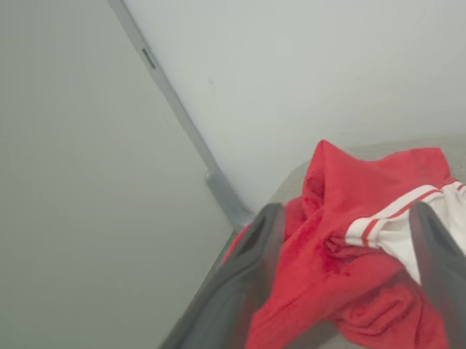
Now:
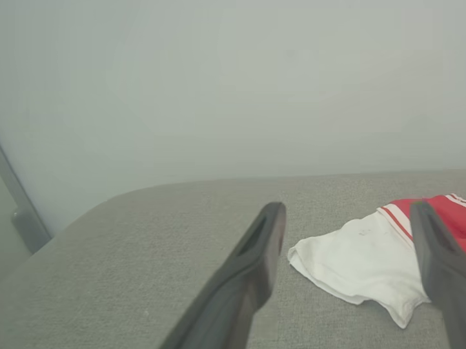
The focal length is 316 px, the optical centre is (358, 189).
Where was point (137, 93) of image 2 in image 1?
[309, 46]
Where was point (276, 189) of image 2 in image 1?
out of view
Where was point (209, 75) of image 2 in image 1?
[387, 12]
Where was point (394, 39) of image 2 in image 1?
out of view
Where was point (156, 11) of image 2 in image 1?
out of view
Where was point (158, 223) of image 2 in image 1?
hidden
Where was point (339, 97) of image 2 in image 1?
out of view
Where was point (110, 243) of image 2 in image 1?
hidden
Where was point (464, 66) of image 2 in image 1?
out of view
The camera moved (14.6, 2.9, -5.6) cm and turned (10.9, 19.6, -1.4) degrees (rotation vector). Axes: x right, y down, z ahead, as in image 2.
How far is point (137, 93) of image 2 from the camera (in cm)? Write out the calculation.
Match in image 1: (309, 46)
Lens distortion: too large to triangulate
Estimated depth ≈ 56.1 cm
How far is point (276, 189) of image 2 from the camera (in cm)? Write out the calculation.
Match in image 1: out of view, so can't triangulate
Estimated depth ≈ 43.1 cm
